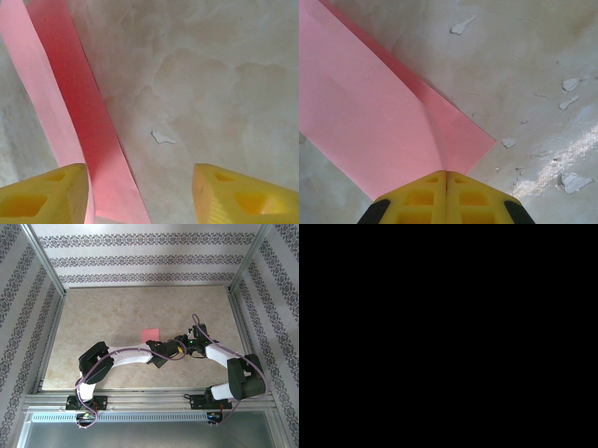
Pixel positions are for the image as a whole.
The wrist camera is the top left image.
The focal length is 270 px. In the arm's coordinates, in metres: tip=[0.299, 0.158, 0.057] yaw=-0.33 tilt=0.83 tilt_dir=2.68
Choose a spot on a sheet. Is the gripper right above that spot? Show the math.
Sheet: at (67, 106)
Where the gripper would land: (215, 127)
Error right in the image ≈ -0.136 m
Error up in the image ≈ -0.037 m, after correcting for the viewing angle (in raw pixels, the point is above the landing spot)
Image right, in the arm's axes = (cos(yaw), sin(yaw)) = (cos(-0.33), sin(-0.33)) = (0.946, -0.324)
Image up, in the arm's axes = (-sin(yaw), cos(yaw)) = (0.324, 0.946)
Move = error right × image right + error up × image up = -0.136 × (0.946, -0.324) + (-0.037) × (0.324, 0.946) = (-0.141, 0.009) m
New position = tip + move = (0.299, 0.158) + (-0.141, 0.009) = (0.158, 0.167) m
Distance to move = √((-0.141)² + 0.009²) = 0.141 m
Lined up (within 0.02 m)? 0.141 ≥ 0.02, so no
